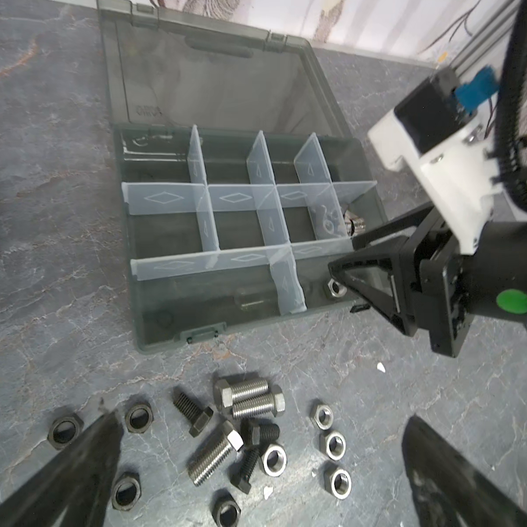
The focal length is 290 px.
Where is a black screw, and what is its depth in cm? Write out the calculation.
Pixel: (197, 416)
Edge pixels: (174, 405), (206, 425)
Size in the image = √((206 − 174)² + (425 − 405)²) = 38 px
True size ≈ 3.2 cm
Distance = focal length × true size ÷ size in the image = 290 × 3.2 ÷ 38 = 24.4 cm
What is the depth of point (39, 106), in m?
0.297
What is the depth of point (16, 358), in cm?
23.3
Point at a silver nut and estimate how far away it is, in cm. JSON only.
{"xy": [332, 442], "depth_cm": 30.5}
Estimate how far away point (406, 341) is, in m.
0.381
